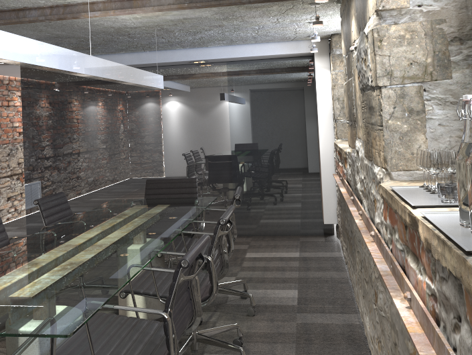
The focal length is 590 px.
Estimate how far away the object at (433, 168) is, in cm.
195.8
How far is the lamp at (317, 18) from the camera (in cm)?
432.1
